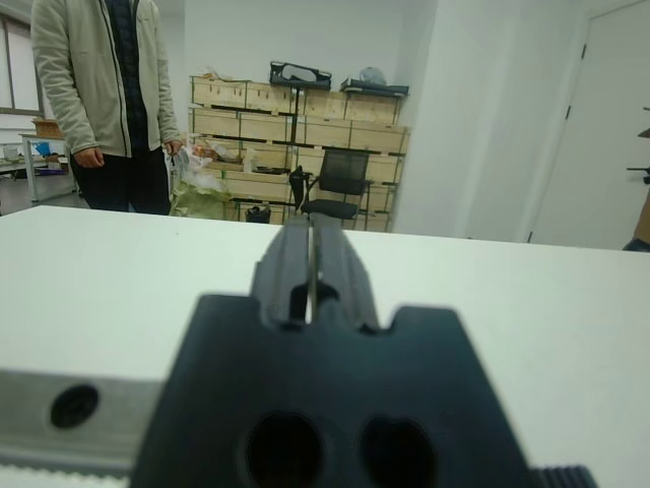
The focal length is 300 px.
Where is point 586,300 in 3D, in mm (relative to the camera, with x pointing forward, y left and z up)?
(370, -350, -69)

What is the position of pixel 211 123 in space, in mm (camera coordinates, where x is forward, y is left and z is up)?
(2731, 869, 1107)

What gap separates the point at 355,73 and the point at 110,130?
248.5 cm

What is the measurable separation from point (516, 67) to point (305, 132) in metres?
1.681

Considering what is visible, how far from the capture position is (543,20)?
2.068 metres

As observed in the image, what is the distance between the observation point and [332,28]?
2.757 meters

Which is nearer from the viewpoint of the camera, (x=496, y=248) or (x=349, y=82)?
(x=496, y=248)

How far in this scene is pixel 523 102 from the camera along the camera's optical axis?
2250 mm

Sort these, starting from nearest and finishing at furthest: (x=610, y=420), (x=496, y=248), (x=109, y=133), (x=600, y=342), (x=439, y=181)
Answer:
(x=610, y=420) < (x=600, y=342) < (x=496, y=248) < (x=109, y=133) < (x=439, y=181)

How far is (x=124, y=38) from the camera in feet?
3.378

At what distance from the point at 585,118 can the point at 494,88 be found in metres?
0.637

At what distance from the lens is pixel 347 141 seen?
273.2 cm

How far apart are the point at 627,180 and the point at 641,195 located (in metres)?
0.136

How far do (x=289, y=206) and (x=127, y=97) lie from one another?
1.701m

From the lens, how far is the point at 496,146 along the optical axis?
239.0cm

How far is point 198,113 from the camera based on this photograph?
106.42 inches

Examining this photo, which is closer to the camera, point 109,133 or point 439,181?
point 109,133

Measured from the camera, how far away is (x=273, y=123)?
8.964ft

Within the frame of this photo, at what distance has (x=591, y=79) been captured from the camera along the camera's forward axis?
1966 mm

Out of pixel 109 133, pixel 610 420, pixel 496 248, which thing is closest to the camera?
pixel 610 420

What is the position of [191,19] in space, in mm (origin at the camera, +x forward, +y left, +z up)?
(2706, 1052, 2049)

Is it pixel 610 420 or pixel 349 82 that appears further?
pixel 349 82

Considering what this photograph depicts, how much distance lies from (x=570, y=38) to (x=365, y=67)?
5.158 feet
